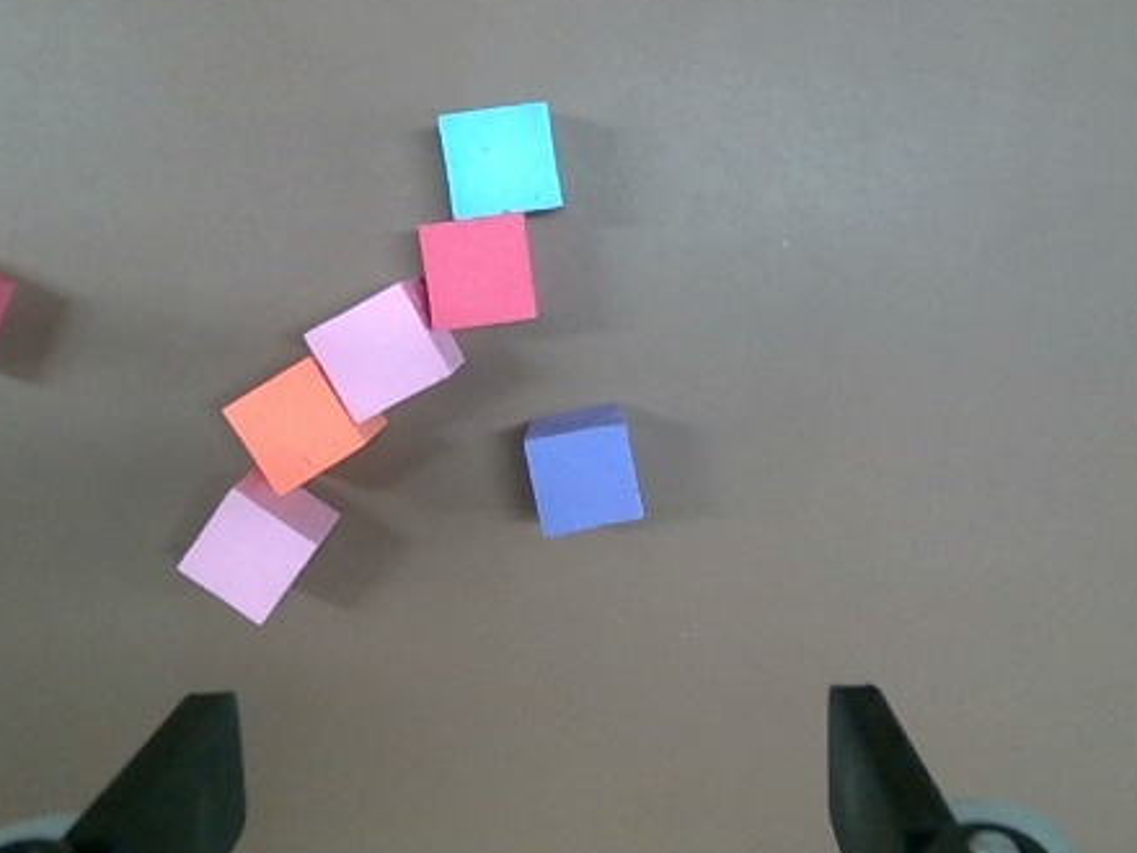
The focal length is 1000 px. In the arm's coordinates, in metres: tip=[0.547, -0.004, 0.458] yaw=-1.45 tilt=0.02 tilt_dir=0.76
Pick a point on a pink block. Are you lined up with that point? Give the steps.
Pink block: pixel (381, 352)
Spot straight below the gripper: (587, 358)
Error right in the image ≈ -0.115 m
Error up in the image ≈ 0.012 m
Image right, in the arm's axes = (cos(yaw), sin(yaw)) = (cos(-1.45), sin(-1.45)) = (0.121, -0.993)
Image up, in the arm's axes = (-sin(yaw), cos(yaw)) = (0.993, 0.121)
Move = error right × image right + error up × image up = -0.115 × (0.121, -0.993) + 0.012 × (0.993, 0.121) = (-0.002, 0.116) m
New position = tip + move = (0.547, -0.004) + (-0.002, 0.116) = (0.545, 0.112) m
Distance to move = √((-0.002)² + 0.116²) = 0.116 m
Lined up (within 0.02 m)? 0.116 ≥ 0.02, so no
